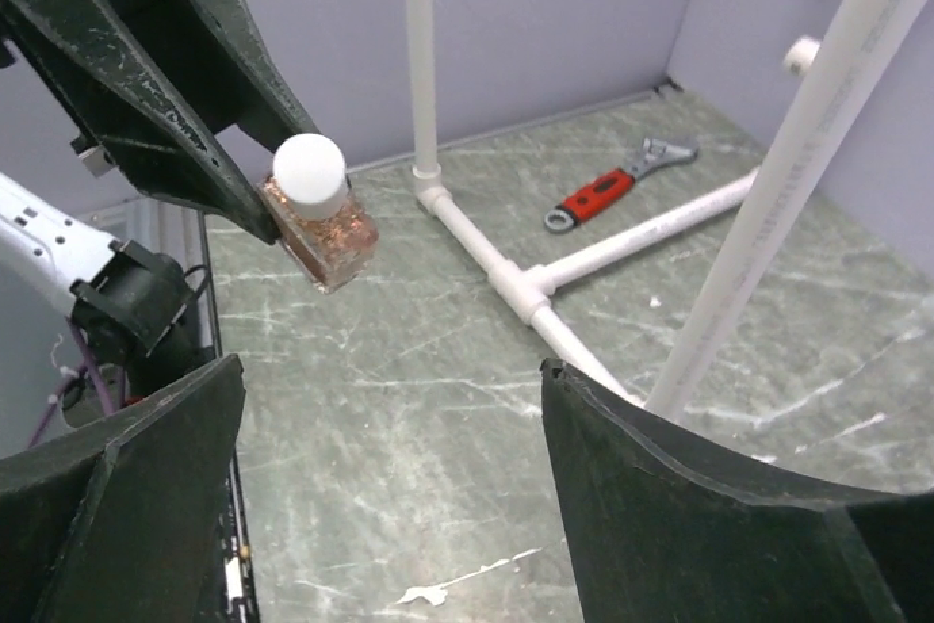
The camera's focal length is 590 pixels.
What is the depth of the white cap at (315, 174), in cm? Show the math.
Physical span ≈ 1.5 cm
Edges: (281, 192), (344, 160)
Span in pixels = √((344 − 281)² + (192 − 160)²) = 71 px
Distance from the camera = focal length × physical span ÷ span in pixels = 590 × 1.5 ÷ 71 = 12.5 cm
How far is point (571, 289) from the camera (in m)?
0.62
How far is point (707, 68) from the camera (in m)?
0.81
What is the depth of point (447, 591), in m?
0.44
